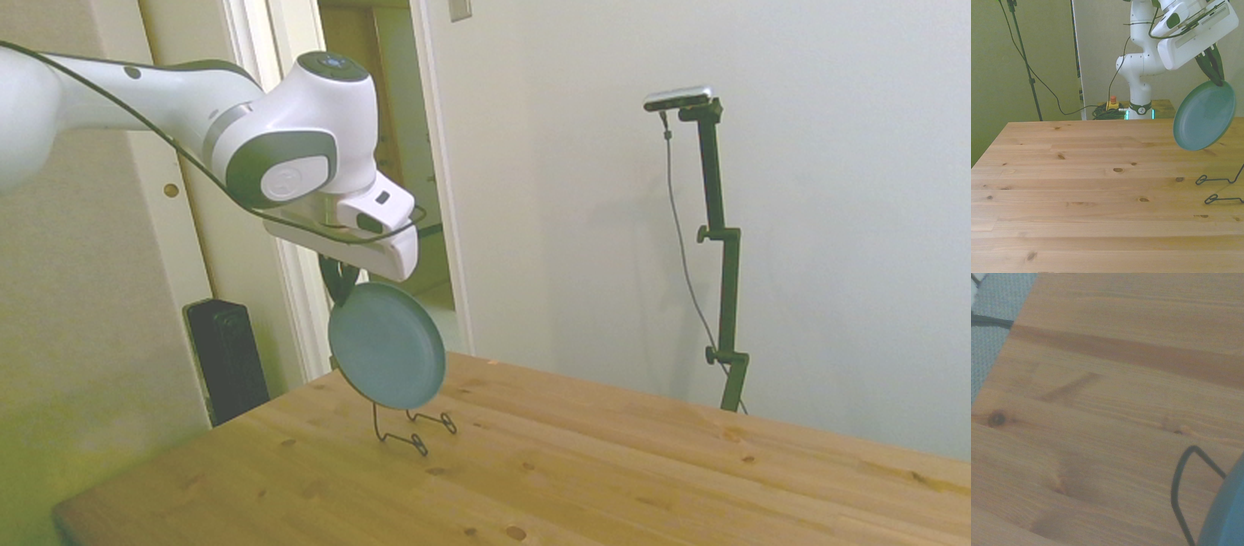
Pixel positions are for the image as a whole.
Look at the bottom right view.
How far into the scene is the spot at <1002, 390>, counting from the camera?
about 0.611 m
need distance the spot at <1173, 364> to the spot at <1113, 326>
about 0.098 m
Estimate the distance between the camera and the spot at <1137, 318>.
about 0.582 m
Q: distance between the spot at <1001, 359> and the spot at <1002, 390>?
about 0.046 m
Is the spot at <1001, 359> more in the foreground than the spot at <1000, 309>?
yep
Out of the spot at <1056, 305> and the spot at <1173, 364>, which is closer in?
the spot at <1173, 364>
